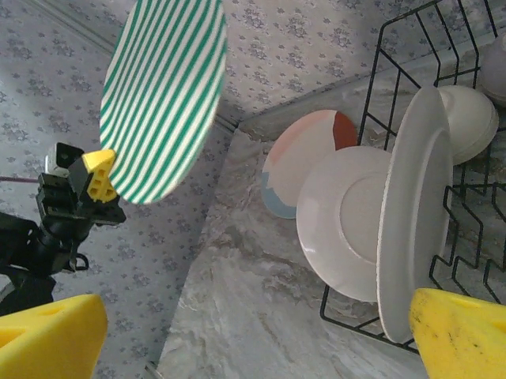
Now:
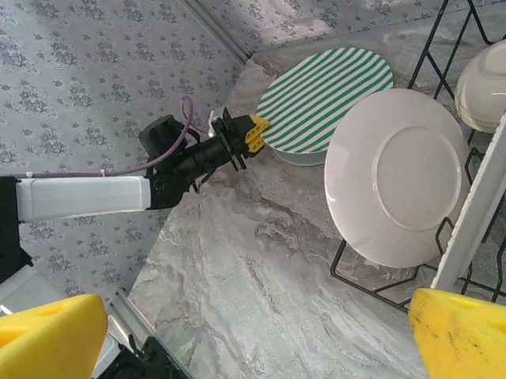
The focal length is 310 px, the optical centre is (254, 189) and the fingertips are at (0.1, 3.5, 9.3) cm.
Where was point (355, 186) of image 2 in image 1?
[325, 235]
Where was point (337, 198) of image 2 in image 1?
[312, 248]
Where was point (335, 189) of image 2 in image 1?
[309, 240]
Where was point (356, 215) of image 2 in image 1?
[331, 261]
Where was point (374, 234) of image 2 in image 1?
[352, 274]
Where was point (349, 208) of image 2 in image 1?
[324, 255]
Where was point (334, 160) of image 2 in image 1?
[305, 213]
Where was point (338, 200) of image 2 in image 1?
[314, 249]
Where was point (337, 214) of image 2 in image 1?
[315, 262]
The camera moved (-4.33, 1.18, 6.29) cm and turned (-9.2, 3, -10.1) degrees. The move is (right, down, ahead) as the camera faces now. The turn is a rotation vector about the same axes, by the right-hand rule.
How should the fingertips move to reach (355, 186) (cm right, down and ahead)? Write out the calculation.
In image 1: (325, 235)
Lens distortion: small
Corrected for the turn = (325, 235) rotated by (9.2, -3, 10.1) degrees = (303, 195)
Parallax in x = 303 - 355 = -52 px
Pixels from centre = 303 - 254 = 49 px
Depth = (focal length * move right - pixels from centre * move ahead) / parallax = (310 * (-4.33) - 49 * 6.29) / (-52) = (-1342.3 - 308.21) / (-52) = -1650.51 / (-52) = 31.7 cm
Right of the camera = (x - centre x) * depth / focal length = (355 - 254) * 31.7 / 310 = 10.3 cm
Down from the camera = (y - centre y) * depth / focal length = (186 - 189) * 31.7 / 310 = -0.3 cm
From the fingertips = (right, down, depth) - fingertips = (10.3, -0.3, 31.7) - (0.1, 3.5, 9.3) = (10.2, -3.8, 22.4) cm
Between the fingers? no
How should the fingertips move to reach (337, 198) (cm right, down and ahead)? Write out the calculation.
In image 1: (312, 248)
Lens distortion: small
Corrected for the turn = (312, 248) rotated by (9.2, -3, 10.1) degrees = (288, 205)
Parallax in x = 288 - 337 = -49 px
Pixels from centre = 288 - 254 = 34 px
Depth = (focal length * move right - pixels from centre * move ahead) / parallax = (310 * (-4.33) - 34 * 6.29) / (-49) = (-1342.3 - 213.86) / (-49) = -1556.16 / (-49) = 31.8 cm
Right of the camera = (x - centre x) * depth / focal length = (337 - 254) * 31.8 / 310 = 8.5 cm
Down from the camera = (y - centre y) * depth / focal length = (198 - 189) * 31.8 / 310 = 0.9 cm
From the fingertips = (right, down, depth) - fingertips = (8.5, 0.9, 31.8) - (0.1, 3.5, 9.3) = (8.4, -2.6, 22.5) cm
Between the fingers? no
